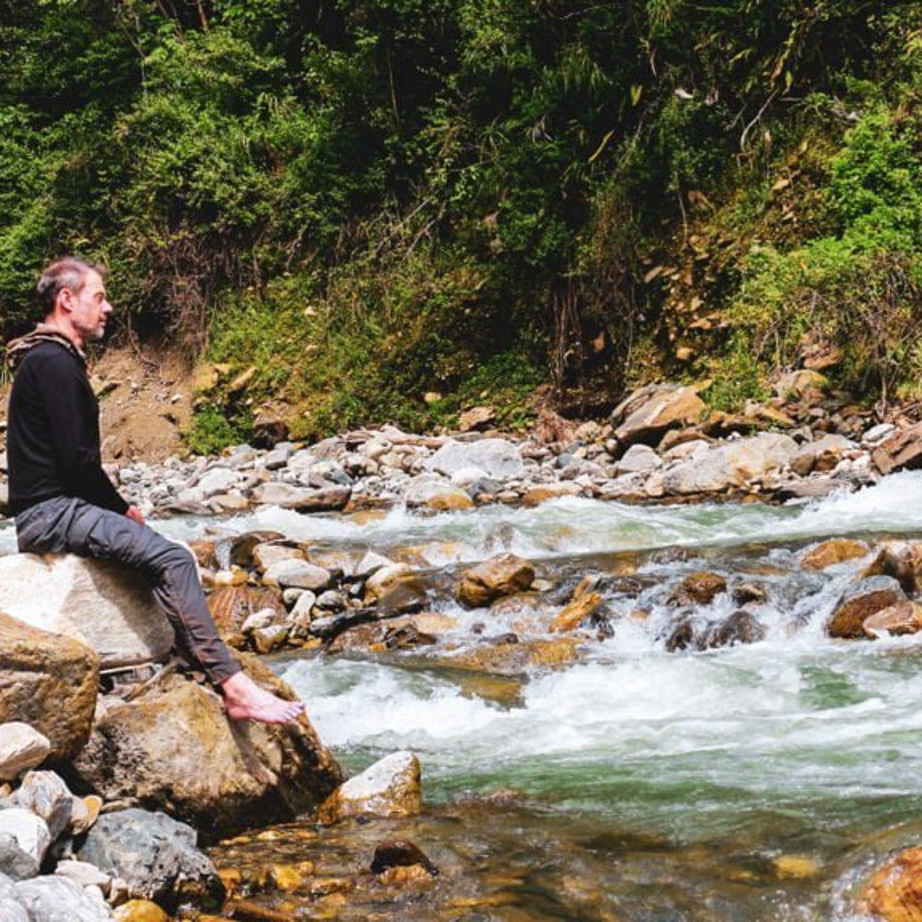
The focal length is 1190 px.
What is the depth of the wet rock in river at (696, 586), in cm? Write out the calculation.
Edge pixels: (674, 588), (727, 588)
Physical size ≈ 33.3 cm
Apparent size = 727 - 674 = 53 px
Depth = focal length · physical size / apparent size = 1190 · 33.3 / 53 = 747.7 cm
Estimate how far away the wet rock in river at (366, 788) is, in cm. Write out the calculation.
Edge pixels: (320, 808), (422, 801)
Physical size ≈ 36.6 cm
Apparent size = √((422 - 320)² + (808 - 801)²) = 102 px
Depth = focal length · physical size / apparent size = 1190 · 36.6 / 102 = 427.0 cm
